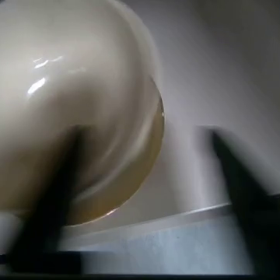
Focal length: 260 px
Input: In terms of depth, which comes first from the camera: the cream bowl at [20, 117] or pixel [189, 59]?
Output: Between pixel [189, 59] and the cream bowl at [20, 117], the nearer to the camera turns out to be the cream bowl at [20, 117].
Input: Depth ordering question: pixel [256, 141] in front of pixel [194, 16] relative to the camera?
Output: yes
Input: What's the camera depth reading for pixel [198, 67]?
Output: From the viewpoint of this photo, pixel [198, 67] is 0.227m away.
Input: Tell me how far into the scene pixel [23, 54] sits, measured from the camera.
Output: The range from the camera to pixel [23, 54] is 0.170m.
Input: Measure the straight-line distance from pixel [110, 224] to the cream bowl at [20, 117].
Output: Going straight from pixel [110, 224] to the cream bowl at [20, 117] covers 0.105m.
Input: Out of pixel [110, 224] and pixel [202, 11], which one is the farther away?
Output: Comparing how far pixel [110, 224] and pixel [202, 11] are from the camera, the farther is pixel [202, 11].
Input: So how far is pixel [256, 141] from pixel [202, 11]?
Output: Between pixel [256, 141] and pixel [202, 11], the distance is 0.140m.
